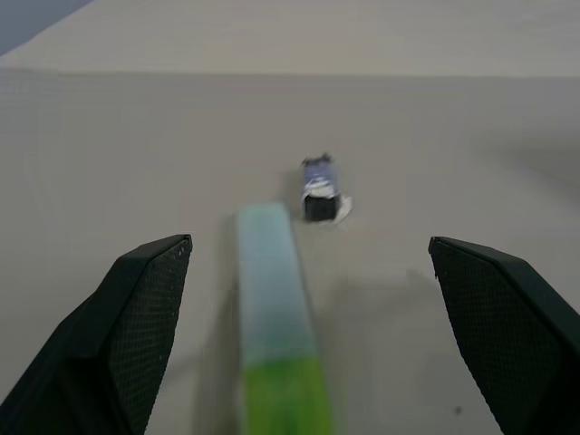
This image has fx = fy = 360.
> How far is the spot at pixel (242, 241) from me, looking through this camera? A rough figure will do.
0.14 metres
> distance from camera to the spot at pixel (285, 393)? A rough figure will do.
0.10 metres
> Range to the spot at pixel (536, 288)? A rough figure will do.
0.07 metres
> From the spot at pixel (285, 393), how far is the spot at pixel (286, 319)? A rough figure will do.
0.02 metres
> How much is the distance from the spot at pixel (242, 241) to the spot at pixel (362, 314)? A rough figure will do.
0.05 metres
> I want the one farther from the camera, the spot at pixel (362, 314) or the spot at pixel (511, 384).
the spot at pixel (362, 314)
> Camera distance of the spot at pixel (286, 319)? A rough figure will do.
0.11 metres
